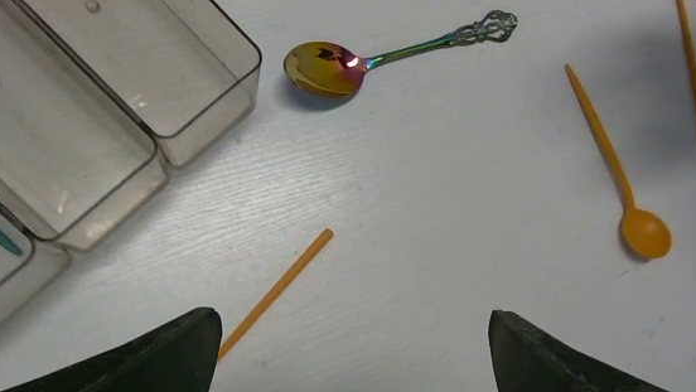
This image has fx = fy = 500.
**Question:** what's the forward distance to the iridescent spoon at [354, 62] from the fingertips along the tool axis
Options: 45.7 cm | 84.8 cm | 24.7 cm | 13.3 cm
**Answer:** 24.7 cm

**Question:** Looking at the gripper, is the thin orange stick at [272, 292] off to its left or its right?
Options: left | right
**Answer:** left

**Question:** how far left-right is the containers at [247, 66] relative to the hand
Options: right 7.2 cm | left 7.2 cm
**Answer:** left 7.2 cm

